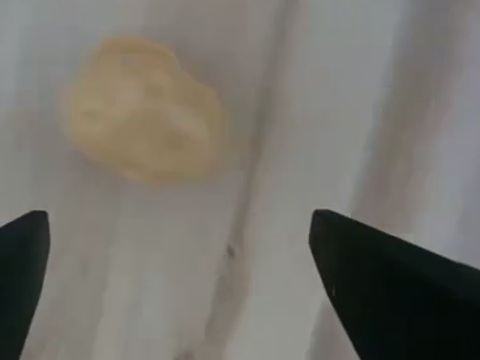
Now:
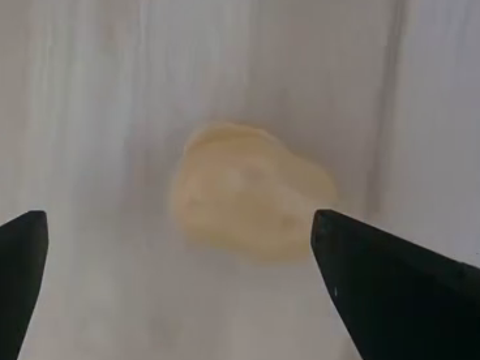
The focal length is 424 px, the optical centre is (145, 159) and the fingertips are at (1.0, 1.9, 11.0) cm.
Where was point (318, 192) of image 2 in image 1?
[210, 115]
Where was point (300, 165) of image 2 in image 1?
[196, 87]
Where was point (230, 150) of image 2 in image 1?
[128, 66]
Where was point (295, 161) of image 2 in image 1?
[191, 83]
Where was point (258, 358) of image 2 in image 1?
[140, 278]
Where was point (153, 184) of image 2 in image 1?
[46, 101]
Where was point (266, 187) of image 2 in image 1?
[162, 105]
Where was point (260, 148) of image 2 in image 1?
[160, 63]
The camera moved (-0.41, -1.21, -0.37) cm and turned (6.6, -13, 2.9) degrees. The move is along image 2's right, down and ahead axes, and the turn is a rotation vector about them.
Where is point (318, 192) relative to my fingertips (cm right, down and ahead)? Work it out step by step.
Same point in image 1: (210, 115)
Lens distortion: small
With the camera's turn undone = (210, 115) rotated by (-6.6, 13, -2.9) degrees = (312, 157)
Disparity in y = 157 - 192 = -35 px
Pixels from centre = 157 - 159 = -2 px
Depth = (focal length * move down - pixels from centre * move ahead) / disparity = (424 * (-1.21) - (-2) * (-0.37)) / (-35) = (-513.04 - 0.74) / (-35) = -513.78 / (-35) = 14.7 cm
Right of the camera = (x - centre x) * depth / focal length = (318 - 145) * 14.7 / 424 = 6.0 cm
Down from the camera = (y - centre y) * depth / focal length = (192 - 159) * 14.7 / 424 = 1.1 cm
From the fingertips = (right, down, depth) - fingertips = (6.0, 1.1, 14.7) - (1.0, 1.9, 11.0) = (5.0, -0.8, 3.7) cm
Between the fingers? no
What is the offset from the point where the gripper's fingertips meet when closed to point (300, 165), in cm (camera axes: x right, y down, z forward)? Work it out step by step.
Same point in image 1: (196, 87)
Lens distortion: small
With the camera's turn undone = (196, 87) rotated by (-6.6, 13, -2.9) degrees = (294, 129)
Disparity in y = 129 - 165 = -36 px
Pixels from centre = 129 - 159 = -30 px
Depth = (focal length * move down - pixels from centre * move ahead) / disparity = (424 * (-1.21) - (-30) * (-0.37)) / (-36) = (-513.04 - 11.1) / (-36) = -524.14 / (-36) = 14.6 cm
Right of the camera = (x - centre x) * depth / focal length = (300 - 145) * 14.6 / 424 = 5.3 cm
Down from the camera = (y - centre y) * depth / focal length = (165 - 159) * 14.6 / 424 = 0.2 cm
From the fingertips = (right, down, depth) - fingertips = (5.3, 0.2, 14.6) - (1.0, 1.9, 11.0) = (4.3, -1.7, 3.6) cm
Between the fingers? no
